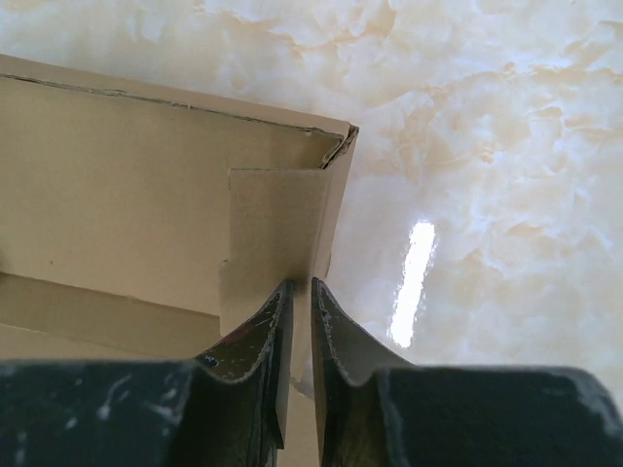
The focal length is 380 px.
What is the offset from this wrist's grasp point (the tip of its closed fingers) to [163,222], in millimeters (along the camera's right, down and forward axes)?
(-74, -28, 50)

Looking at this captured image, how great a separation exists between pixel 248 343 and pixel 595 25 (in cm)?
26.3

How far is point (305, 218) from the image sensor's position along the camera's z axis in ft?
0.442

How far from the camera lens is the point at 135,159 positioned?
191 mm

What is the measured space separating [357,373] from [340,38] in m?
0.207

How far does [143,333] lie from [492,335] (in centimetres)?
20.3

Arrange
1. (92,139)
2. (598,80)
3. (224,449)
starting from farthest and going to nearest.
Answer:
(598,80) → (92,139) → (224,449)

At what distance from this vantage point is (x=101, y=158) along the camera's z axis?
19.1 cm

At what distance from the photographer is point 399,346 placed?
231mm

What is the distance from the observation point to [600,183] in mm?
222

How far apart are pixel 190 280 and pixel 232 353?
144mm

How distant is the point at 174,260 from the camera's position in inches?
8.17

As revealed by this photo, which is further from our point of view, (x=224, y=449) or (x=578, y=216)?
(x=578, y=216)

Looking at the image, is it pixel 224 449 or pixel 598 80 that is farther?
pixel 598 80

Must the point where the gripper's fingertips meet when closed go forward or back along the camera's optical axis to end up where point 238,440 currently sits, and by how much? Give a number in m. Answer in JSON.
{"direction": "back", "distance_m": 0.092}

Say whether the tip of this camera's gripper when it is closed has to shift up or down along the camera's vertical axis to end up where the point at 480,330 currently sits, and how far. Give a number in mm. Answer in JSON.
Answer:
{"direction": "down", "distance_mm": 36}

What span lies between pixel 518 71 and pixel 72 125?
9.62 inches

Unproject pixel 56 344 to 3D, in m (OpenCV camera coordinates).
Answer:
(-0.136, 0.058, 0.201)

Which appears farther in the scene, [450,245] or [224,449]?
[450,245]

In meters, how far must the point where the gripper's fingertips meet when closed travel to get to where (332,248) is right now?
0.081

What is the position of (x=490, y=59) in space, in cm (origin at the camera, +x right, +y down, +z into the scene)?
(10.4, -10.3, 21.9)

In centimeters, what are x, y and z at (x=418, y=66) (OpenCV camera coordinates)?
(6.2, -9.9, 22.0)

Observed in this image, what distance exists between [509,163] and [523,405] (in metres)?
0.222

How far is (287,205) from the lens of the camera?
133 mm

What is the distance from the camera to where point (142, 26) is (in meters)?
0.223

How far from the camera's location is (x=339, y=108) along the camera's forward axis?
223 mm

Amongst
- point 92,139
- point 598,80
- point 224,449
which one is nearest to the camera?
point 224,449
